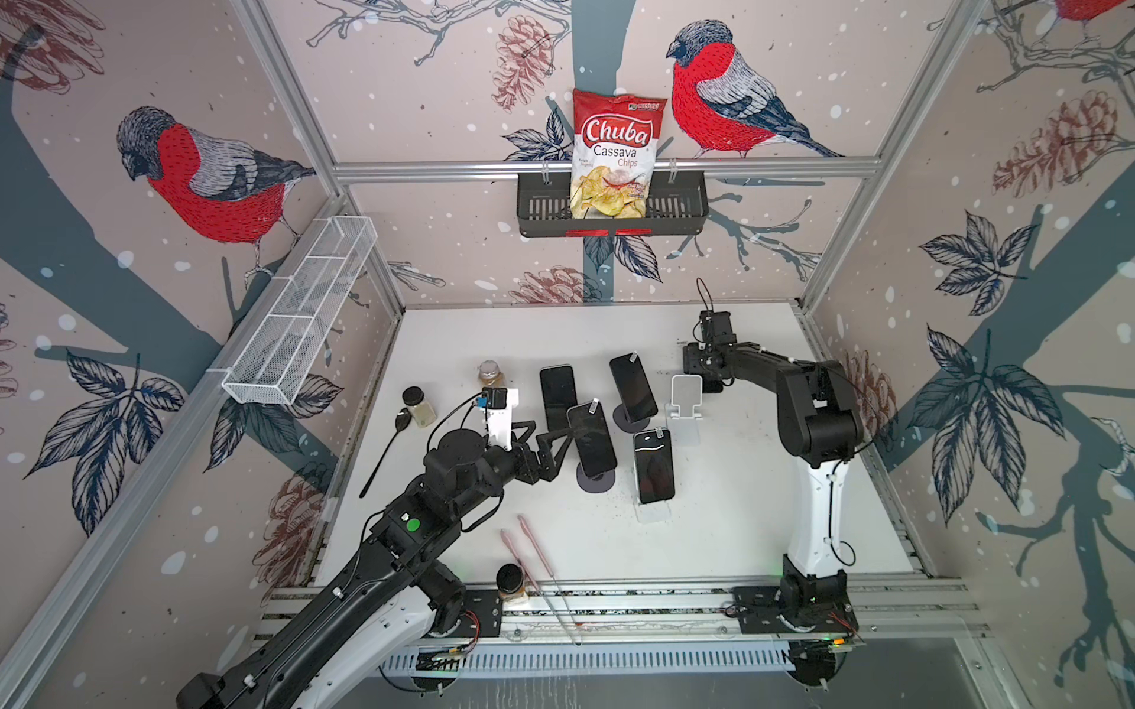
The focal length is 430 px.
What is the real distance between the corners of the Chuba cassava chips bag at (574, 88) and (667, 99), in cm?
18.5
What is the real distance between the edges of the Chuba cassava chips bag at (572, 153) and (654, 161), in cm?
16.7
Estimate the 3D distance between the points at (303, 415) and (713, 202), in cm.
102.6
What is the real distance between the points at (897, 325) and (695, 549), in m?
0.641
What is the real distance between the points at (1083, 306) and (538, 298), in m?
1.056
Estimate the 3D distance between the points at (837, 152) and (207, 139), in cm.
118.1
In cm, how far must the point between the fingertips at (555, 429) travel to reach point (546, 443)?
10.2
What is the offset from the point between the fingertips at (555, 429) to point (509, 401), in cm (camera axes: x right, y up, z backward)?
-6.4, 5.7, 7.6
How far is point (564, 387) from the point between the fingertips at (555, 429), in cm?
19.0
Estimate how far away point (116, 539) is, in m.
0.487
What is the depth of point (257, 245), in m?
0.769
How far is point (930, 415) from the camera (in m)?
0.835
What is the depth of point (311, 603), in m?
0.465
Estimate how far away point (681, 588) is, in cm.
77.8
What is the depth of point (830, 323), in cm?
117.4
